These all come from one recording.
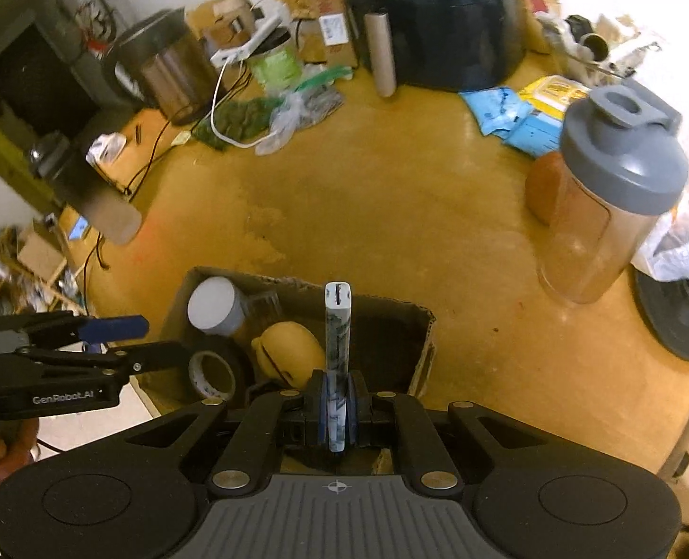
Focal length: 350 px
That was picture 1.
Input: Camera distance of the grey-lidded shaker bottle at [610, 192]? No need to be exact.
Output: 15cm
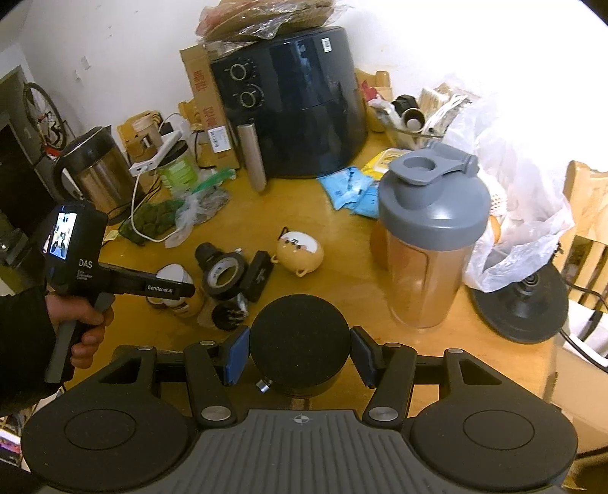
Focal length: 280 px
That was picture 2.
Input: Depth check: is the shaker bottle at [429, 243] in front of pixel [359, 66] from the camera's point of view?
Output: yes
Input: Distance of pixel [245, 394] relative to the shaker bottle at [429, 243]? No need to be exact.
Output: 24cm
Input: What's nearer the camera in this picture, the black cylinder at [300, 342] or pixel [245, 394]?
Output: the black cylinder at [300, 342]
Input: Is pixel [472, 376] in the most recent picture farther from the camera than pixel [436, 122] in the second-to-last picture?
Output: no
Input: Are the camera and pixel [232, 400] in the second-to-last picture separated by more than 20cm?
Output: yes
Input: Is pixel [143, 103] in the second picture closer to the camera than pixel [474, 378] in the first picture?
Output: no
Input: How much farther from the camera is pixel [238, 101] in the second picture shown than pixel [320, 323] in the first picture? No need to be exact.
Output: 12cm
